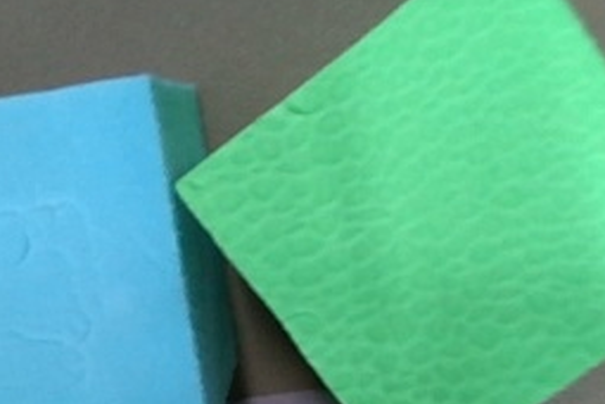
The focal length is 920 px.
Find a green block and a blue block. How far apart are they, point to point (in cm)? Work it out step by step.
Green block: at (461, 217), depth ≈ 13.3 cm
Blue block: at (8, 283), depth ≈ 14.1 cm
Gap in the image plane ≈ 6.9 cm
Depth gap = 14.1 − 13.3 = 0.8 cm
Total distance = √(gap in the image plane² + depth gap²) = √(6.9² + 0.8²) = 6.9 cm
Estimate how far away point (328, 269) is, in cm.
13.6
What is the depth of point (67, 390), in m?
0.14
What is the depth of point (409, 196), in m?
0.13
